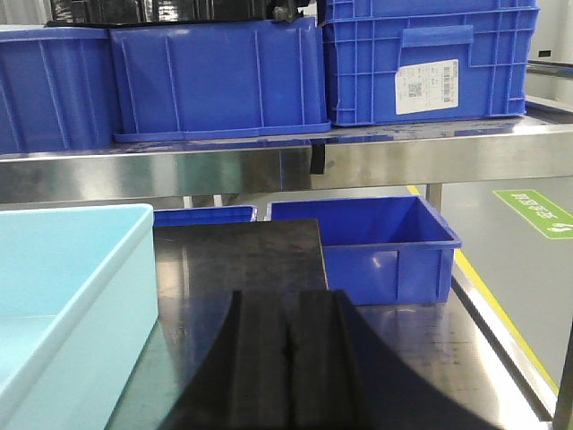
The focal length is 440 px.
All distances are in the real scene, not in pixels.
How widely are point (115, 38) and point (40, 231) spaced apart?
42.0 cm

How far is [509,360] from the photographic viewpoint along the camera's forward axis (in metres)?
0.923

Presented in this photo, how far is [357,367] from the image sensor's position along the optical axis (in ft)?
0.272

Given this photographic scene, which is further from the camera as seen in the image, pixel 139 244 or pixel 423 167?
pixel 423 167

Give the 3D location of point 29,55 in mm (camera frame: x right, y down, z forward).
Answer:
(-336, -189, 585)

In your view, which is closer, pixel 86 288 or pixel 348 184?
pixel 86 288

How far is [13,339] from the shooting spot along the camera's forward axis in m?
0.370

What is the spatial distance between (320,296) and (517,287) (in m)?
2.196

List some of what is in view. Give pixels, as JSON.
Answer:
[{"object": "open blue crate", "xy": [376, 242]}]

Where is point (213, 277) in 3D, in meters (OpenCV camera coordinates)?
(-0.076, 0.083, 0.470)

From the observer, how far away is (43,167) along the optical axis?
1.875 feet

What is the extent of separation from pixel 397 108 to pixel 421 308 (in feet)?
2.016

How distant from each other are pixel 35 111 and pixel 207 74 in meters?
0.253

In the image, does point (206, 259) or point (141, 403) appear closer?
point (141, 403)

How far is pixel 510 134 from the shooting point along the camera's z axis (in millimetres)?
549

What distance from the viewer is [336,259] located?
1.132 meters

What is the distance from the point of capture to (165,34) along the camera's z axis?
2.270 feet

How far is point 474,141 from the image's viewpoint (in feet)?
1.824
